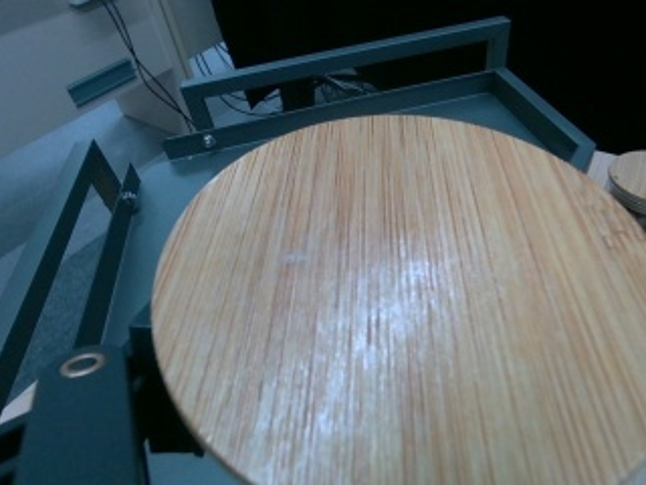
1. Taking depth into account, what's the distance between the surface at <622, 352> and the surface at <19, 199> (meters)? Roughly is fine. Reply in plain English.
A straight line from the surface at <622, 352> to the surface at <19, 199> would be 2.04 metres long.
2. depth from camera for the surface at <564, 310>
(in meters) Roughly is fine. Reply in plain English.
The distance from the camera to the surface at <564, 310> comes out to 0.07 metres.
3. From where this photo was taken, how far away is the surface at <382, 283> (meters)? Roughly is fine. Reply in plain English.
The surface at <382, 283> has a depth from the camera of 0.07 metres.
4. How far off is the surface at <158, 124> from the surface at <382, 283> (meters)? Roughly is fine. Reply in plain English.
Going straight from the surface at <382, 283> to the surface at <158, 124> covers 2.07 metres.
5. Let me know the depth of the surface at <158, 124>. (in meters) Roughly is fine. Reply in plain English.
By my estimate, the surface at <158, 124> is 1.94 metres from the camera.
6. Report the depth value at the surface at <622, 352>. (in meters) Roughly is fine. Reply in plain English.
The surface at <622, 352> is at a depth of 0.06 metres.
